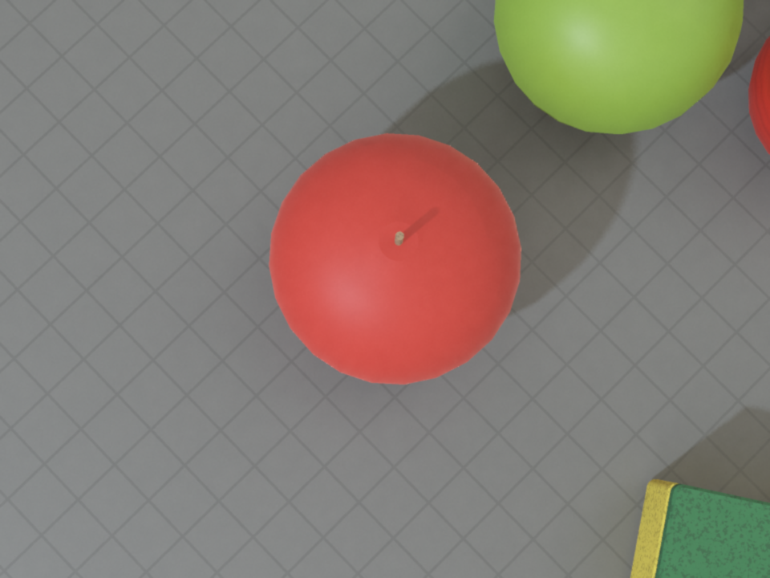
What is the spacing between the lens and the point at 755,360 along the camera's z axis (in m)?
0.42

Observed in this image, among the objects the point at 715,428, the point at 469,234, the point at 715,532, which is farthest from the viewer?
the point at 715,428

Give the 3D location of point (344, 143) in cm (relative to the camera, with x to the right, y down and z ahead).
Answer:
(-1.5, -5.4, 42.7)

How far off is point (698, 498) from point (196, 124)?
0.723 feet

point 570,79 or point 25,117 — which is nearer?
point 570,79

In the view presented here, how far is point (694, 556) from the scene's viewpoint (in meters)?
0.38

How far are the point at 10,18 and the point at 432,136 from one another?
0.16 metres

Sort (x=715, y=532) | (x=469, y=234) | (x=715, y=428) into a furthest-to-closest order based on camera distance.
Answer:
(x=715, y=428), (x=715, y=532), (x=469, y=234)

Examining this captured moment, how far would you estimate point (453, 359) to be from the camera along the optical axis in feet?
1.20

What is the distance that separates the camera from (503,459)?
0.41 meters

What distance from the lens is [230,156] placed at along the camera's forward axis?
16.77 inches

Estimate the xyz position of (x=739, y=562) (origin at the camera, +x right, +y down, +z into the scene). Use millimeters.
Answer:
(115, 88, 375)

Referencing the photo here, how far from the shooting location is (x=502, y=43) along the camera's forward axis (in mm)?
390

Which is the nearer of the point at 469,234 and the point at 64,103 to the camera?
the point at 469,234

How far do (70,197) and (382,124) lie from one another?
118mm

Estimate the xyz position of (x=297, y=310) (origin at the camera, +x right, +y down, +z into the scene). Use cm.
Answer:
(-2.8, 0.7, 36.3)

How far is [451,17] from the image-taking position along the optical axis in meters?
0.43

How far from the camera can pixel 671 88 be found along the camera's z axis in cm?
37.1

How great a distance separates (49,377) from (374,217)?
0.15 metres

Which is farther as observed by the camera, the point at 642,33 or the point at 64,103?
the point at 64,103

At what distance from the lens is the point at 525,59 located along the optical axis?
37.9 cm

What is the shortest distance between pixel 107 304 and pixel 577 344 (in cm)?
17.1

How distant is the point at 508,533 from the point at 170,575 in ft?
0.40
